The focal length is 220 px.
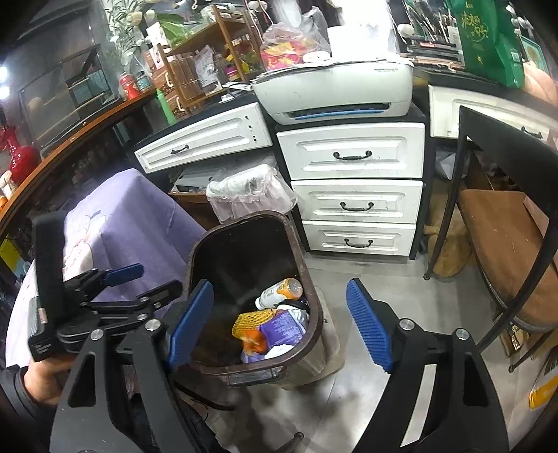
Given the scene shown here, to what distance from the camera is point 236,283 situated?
1.690ft

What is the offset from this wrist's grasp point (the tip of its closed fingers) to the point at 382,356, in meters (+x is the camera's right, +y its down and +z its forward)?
(0.040, 0.016, -0.063)

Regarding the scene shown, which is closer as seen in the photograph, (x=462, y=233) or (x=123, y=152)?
(x=462, y=233)

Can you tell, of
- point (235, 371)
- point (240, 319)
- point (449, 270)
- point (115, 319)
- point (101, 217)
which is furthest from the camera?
point (449, 270)

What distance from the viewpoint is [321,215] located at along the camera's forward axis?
766mm

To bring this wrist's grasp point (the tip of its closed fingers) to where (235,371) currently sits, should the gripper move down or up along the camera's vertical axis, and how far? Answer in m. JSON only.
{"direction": "down", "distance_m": 0.140}

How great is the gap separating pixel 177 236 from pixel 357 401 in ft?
2.453

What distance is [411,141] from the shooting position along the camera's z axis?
46.2cm

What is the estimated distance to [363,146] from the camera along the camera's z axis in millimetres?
534

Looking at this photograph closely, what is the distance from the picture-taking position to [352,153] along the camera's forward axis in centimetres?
56.0

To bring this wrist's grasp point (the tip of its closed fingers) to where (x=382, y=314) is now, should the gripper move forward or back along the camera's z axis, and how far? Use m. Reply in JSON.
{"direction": "back", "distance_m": 0.047}

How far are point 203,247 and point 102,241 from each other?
0.218 m

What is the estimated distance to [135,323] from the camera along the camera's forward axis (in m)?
0.111

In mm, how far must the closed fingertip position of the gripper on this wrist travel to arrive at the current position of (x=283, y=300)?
380

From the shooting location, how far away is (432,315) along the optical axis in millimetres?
596

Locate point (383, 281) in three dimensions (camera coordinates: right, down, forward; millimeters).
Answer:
(425, 227, 783)

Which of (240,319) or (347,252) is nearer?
(240,319)

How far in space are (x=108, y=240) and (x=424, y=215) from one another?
2.730ft

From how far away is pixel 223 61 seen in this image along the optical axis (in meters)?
0.688

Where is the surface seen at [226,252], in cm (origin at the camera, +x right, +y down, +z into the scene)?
(-11.7, 6.0, 46.7)

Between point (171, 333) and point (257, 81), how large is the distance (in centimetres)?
58.7

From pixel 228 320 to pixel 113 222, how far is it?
0.314m

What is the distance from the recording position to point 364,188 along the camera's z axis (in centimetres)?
61.9

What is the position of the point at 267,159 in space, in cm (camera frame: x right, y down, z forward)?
(-4.4, -23.7, 74.1)

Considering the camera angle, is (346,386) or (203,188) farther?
(203,188)

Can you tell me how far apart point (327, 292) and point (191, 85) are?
1159mm

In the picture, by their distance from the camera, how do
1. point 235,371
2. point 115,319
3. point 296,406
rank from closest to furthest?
point 115,319, point 235,371, point 296,406
